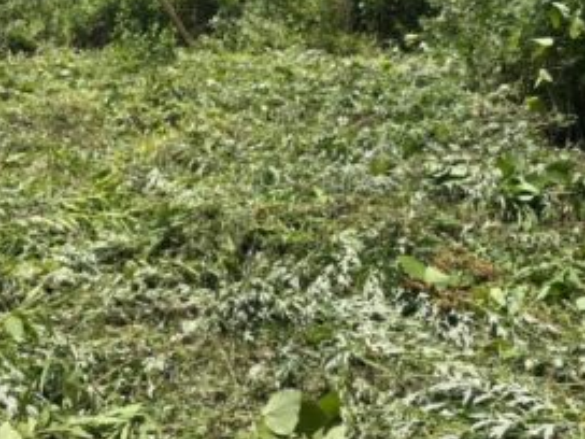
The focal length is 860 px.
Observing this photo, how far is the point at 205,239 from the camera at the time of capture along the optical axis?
3381 millimetres

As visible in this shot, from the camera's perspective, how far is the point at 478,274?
328cm

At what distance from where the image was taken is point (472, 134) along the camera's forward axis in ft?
15.8

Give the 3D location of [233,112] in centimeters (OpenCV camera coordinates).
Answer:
(-39, -69, 556)

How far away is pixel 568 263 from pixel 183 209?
1506 mm

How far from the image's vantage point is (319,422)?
2.36 meters

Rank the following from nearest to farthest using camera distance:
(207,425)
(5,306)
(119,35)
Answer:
(207,425) < (5,306) < (119,35)

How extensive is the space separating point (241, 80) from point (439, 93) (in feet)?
5.33

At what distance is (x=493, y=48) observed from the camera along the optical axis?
574 centimetres

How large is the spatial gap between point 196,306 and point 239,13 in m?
6.65

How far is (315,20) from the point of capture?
338 inches

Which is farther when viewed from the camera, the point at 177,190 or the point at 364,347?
the point at 177,190

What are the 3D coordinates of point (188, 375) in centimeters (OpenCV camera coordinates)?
(-32, 47, 260)

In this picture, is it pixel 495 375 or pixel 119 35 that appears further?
pixel 119 35

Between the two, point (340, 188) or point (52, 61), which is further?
point (52, 61)

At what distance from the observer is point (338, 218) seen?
3675mm

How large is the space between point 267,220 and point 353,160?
108cm

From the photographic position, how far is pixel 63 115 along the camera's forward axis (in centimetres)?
558

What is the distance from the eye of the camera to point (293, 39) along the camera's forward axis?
27.5ft

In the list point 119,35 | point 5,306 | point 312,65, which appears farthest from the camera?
point 119,35

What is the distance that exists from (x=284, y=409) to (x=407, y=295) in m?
0.88

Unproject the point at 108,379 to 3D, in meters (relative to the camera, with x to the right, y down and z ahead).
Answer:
(-0.55, 0.48, 2.52)

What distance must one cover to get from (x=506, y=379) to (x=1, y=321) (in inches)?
61.2
